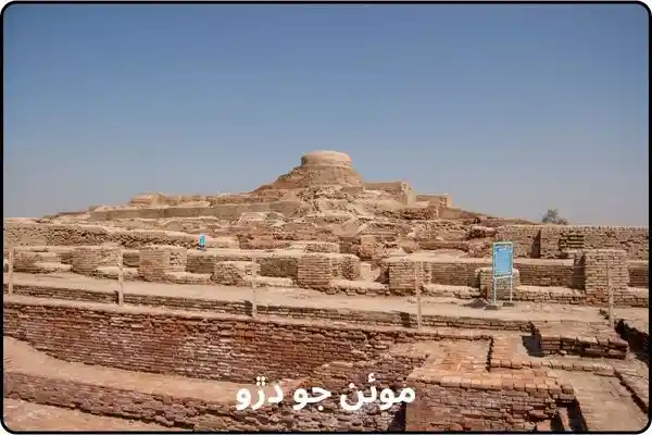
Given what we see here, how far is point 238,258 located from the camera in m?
11.1

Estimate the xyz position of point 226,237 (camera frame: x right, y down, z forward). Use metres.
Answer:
(-3.16, 0.64, 17.06)

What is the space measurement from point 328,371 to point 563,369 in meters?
2.42

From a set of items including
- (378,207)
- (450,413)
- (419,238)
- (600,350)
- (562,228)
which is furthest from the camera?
(378,207)

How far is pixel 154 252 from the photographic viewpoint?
421 inches

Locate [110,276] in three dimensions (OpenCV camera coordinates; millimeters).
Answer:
(-4463, 1225, 11109)

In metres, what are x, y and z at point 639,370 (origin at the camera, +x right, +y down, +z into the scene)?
(2.86, 1.39, 4.89)

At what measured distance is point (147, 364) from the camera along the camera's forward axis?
7.76m

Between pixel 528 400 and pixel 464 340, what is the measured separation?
215 cm

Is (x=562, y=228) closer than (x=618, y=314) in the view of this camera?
No

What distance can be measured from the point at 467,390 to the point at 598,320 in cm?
349

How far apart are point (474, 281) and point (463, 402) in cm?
493

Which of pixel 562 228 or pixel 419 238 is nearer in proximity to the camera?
pixel 562 228

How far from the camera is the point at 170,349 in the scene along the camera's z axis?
762 centimetres

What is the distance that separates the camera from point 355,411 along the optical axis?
5.72 meters

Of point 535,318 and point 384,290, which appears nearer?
point 535,318

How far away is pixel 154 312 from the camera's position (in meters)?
7.81

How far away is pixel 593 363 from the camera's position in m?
4.99

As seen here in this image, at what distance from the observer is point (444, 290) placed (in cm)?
875

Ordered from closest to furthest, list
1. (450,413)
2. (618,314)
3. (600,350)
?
(450,413)
(600,350)
(618,314)

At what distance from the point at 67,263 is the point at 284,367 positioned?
305 inches

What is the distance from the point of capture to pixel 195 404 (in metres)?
6.14

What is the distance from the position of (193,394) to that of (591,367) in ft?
14.2
